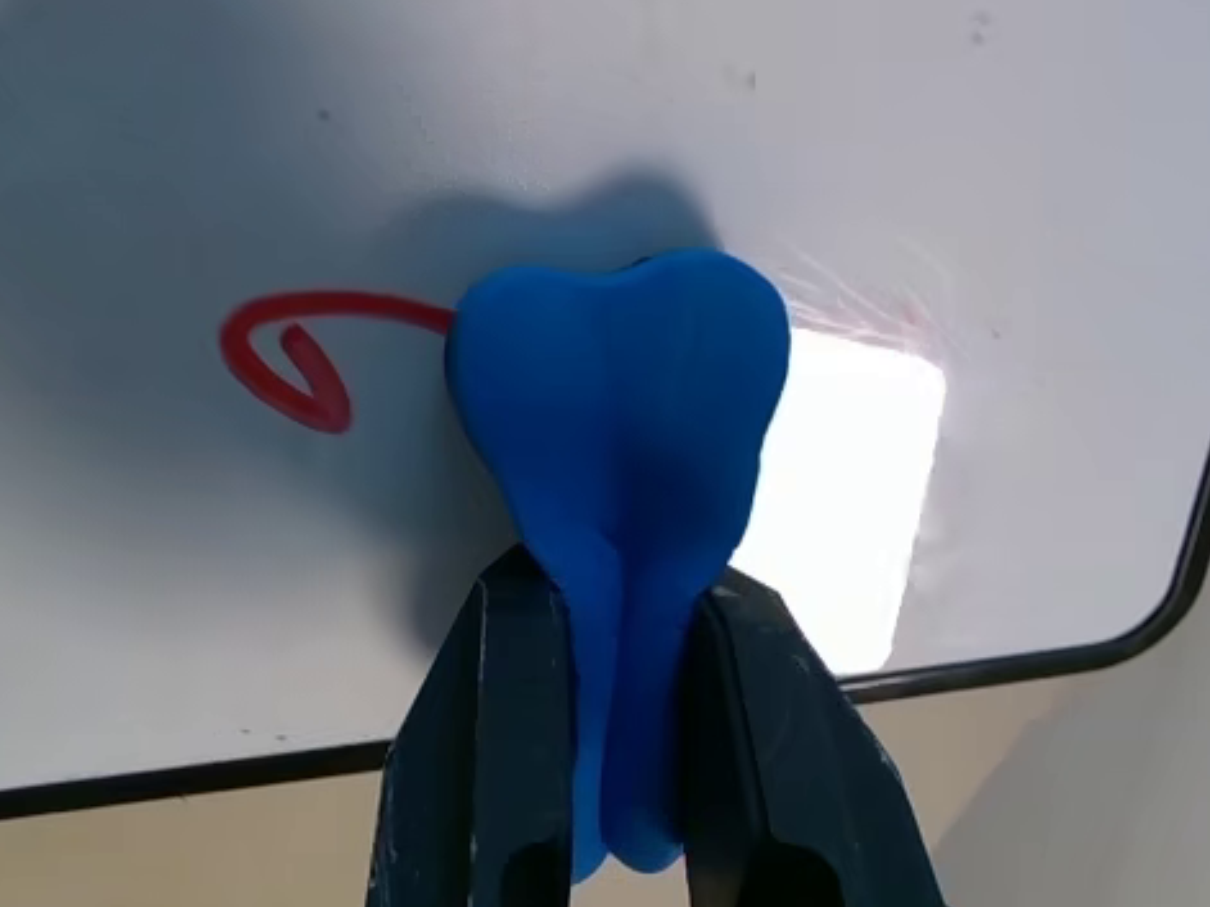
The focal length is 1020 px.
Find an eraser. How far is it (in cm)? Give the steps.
Location: (617, 440)
Endpoints: (610, 273), (671, 861)
Span in the image = √((671 − 610)² + (861 − 273)²) = 591 px
True span ≈ 6.6 cm
Depth = focal length × true span ÷ span in the image = 1020 × 6.6 ÷ 591 = 11.4 cm
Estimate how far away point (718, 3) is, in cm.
10.9
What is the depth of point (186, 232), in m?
0.113
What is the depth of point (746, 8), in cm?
10.9
